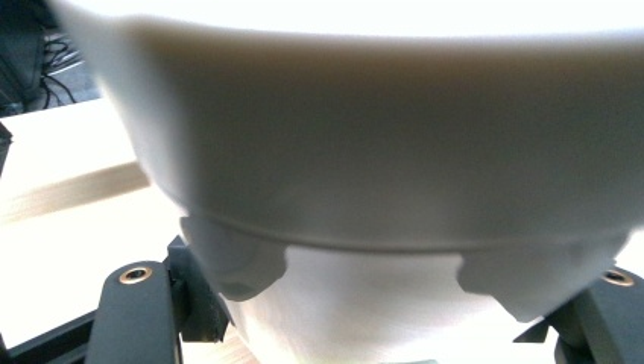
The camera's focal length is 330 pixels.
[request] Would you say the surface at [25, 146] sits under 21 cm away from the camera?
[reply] No.
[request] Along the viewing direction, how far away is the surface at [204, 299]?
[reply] 7.9 cm.
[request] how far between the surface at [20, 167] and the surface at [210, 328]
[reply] 36.2 cm.
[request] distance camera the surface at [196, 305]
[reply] 7.9 cm.
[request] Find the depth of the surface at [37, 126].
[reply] 35.8 cm.
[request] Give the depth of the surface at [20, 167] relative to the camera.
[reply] 31.9 cm.
